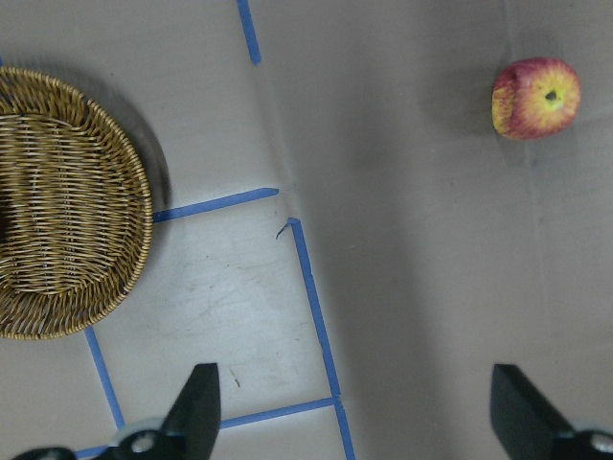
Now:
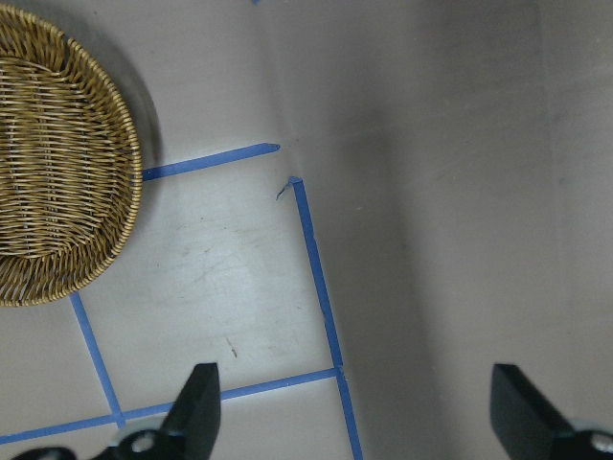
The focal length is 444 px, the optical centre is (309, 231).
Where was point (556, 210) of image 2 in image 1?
[537, 246]
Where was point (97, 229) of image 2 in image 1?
[110, 267]
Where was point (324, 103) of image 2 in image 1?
[319, 151]
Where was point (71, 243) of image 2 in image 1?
[86, 281]
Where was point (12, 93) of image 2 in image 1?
[36, 145]
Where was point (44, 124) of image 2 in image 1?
[64, 172]
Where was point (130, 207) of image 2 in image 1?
[142, 248]
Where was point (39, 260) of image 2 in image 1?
[57, 296]
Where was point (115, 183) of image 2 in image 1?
[127, 225]
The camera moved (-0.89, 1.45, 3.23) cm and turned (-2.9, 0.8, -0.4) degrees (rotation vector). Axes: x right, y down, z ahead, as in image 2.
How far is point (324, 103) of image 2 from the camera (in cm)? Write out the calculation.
Same point in image 1: (319, 151)
Lens distortion: small
With the camera's turn undone = (319, 151) rotated by (2.9, -0.8, 0.4) degrees = (314, 128)
Shift in y = 128 - 103 = 25 px
Pixels from centre = 128 - 231 = -103 px
Depth = (focal length · move down - pixels from centre · move ahead) / shift = (444 · 1.45 - (-103) · 3.23) / 25 = (643.8 - (-332.69)) / 25 = 976.49 / 25 = 39.1 cm
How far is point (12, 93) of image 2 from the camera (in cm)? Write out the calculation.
Same point in image 1: (36, 145)
Lens distortion: small
With the camera's turn undone = (36, 145) rotated by (2.9, -0.8, 0.4) degrees = (25, 119)
Shift in y = 119 - 93 = 26 px
Pixels from centre = 119 - 231 = -112 px
Depth = (focal length · move down - pixels from centre · move ahead) / shift = (444 · 1.45 - (-112) · 3.23) / 26 = (643.8 - (-361.76)) / 26 = 1005.56 / 26 = 38.7 cm
